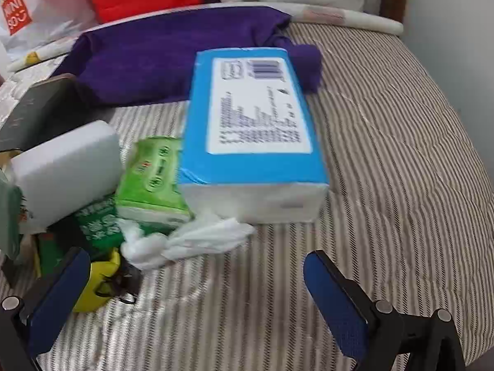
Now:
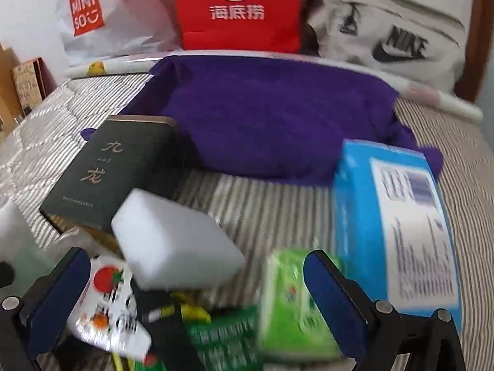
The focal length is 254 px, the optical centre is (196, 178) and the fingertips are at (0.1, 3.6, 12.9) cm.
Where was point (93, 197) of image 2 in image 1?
[16, 135]
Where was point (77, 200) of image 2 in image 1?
[7, 138]
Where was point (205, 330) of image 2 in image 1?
[85, 207]
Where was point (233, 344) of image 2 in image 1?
[108, 216]
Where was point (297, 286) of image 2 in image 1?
[151, 161]
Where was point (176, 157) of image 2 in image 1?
[77, 101]
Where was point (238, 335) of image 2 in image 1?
[111, 209]
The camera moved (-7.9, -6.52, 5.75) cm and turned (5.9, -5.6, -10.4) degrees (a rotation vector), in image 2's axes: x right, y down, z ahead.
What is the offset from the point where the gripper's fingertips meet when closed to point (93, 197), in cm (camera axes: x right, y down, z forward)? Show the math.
Match in image 1: (16, 135)
Lens distortion: too large to triangulate
Depth by eye ~ 16.7 cm
Right of the camera ~ -7.2 cm
Down from the camera ~ 1.3 cm
From the fingertips = (right, down, depth) - fingertips = (-7.2, 1.3, 16.7) - (0.1, 3.6, 12.9) = (-7.3, -2.3, 3.8) cm
Between the fingers? no
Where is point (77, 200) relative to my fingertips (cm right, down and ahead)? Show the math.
Match in image 1: (7, 138)
Lens distortion: too large to triangulate
Depth by eye ~ 16.6 cm
Right of the camera ~ -8.4 cm
Down from the camera ~ 1.6 cm
From the fingertips = (right, down, depth) - fingertips = (-8.4, 1.6, 16.6) - (0.1, 3.6, 12.9) = (-8.5, -2.0, 3.7) cm
Between the fingers? no
